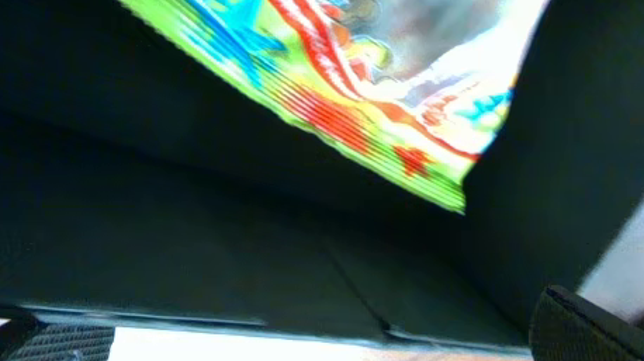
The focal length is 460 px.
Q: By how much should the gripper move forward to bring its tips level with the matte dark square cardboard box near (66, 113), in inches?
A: 2.2 in.
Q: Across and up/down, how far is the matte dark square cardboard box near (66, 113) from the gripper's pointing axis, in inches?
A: Left: 3.0 in, then up: 0.8 in.
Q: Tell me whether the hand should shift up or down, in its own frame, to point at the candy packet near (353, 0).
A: Up.
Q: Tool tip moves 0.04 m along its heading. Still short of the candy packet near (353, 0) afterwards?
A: Yes.
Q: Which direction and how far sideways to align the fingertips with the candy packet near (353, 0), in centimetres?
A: Right: 1.1 cm.
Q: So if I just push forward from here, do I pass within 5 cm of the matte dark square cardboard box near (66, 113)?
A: No.
